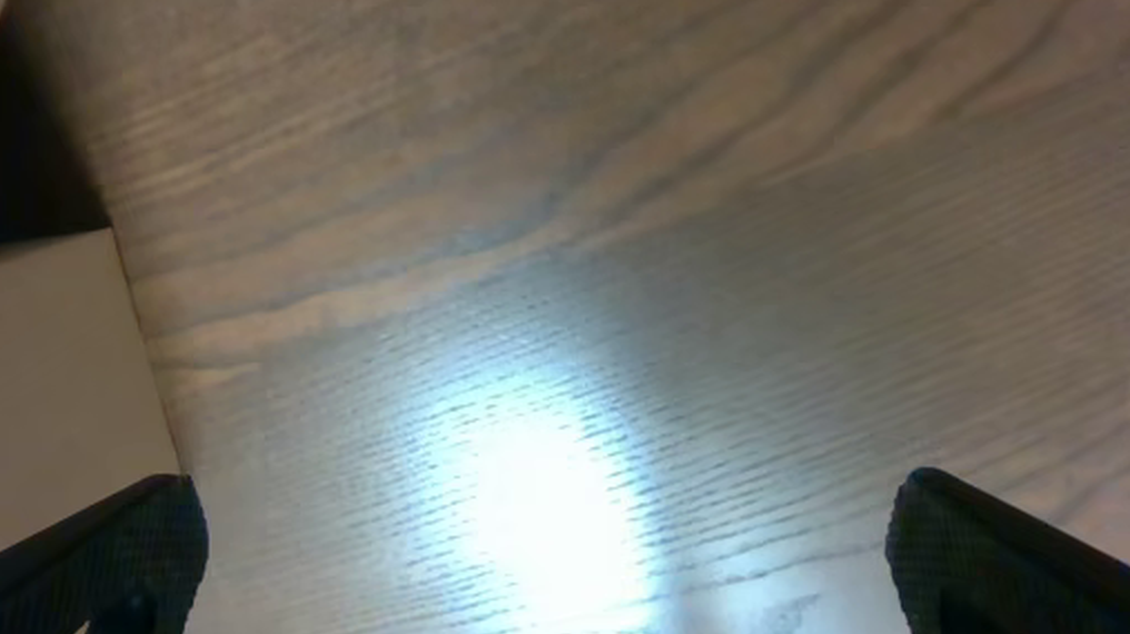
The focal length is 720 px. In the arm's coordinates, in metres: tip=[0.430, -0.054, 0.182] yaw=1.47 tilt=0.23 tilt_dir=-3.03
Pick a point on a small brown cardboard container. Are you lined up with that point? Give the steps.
Small brown cardboard container: pixel (7, 330)
Where the gripper would land: (570, 249)
Error right in the image ≈ -0.182 m
Error up in the image ≈ -0.017 m
Image right, in the arm's axes = (cos(yaw), sin(yaw)) = (cos(1.47), sin(1.47)) = (0.101, 0.995)
Image up, in the arm's axes = (-sin(yaw), cos(yaw)) = (-0.995, 0.101)
Move = error right × image right + error up × image up = -0.182 × (0.101, 0.995) + (-0.017) × (-0.995, 0.101) = (-0.001, -0.183) m
New position = tip + move = (0.430, -0.054) + (-0.001, -0.183) = (0.429, -0.237) m
Distance to move = √((-0.001)² + (-0.183)²) = 0.183 m
Lined up (within 0.02 m)? 0.183 ≥ 0.02, so no
